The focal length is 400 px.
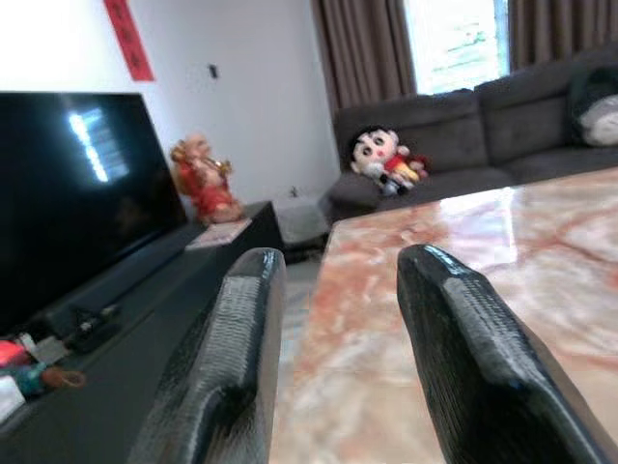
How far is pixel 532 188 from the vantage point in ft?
2.56

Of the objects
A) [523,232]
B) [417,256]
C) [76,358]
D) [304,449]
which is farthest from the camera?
[76,358]

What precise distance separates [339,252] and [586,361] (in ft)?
1.38

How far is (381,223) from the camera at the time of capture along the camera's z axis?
2.604 ft

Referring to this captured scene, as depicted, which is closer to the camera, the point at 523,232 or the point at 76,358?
the point at 523,232

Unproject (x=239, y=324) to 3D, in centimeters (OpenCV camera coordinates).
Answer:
(-1.1, 1.5, 6.2)

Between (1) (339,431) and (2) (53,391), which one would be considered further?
(2) (53,391)

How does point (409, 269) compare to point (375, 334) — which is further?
point (375, 334)

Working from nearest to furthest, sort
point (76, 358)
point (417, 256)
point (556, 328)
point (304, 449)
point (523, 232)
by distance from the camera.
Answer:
point (417, 256)
point (304, 449)
point (556, 328)
point (523, 232)
point (76, 358)

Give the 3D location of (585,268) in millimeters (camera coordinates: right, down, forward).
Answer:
(319, 47, 456)

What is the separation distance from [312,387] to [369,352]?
71mm

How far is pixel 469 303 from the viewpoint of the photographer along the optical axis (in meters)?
0.07

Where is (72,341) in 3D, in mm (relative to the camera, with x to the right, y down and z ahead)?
(-579, 273, 939)

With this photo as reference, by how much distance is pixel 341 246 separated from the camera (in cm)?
72.5

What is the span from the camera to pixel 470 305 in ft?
0.22

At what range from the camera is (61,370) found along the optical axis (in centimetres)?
81.9

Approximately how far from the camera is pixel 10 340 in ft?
3.08

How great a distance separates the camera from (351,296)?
1.754 ft

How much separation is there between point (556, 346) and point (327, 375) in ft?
0.70

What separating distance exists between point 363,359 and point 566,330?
0.634 ft

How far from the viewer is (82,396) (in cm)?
84.7

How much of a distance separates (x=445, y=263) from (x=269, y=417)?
0.05 metres

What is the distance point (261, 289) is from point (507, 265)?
20.00 inches
